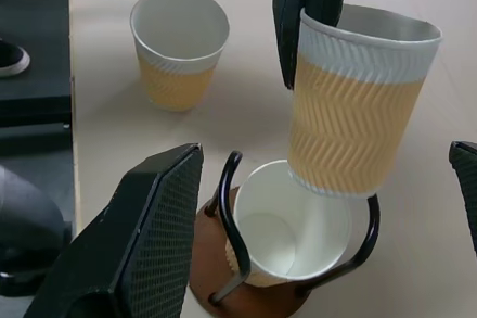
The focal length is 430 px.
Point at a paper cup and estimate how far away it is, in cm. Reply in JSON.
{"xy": [357, 105], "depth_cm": 19.7}
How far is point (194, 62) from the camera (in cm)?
30.5
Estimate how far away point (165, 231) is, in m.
0.075
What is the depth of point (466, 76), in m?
0.503
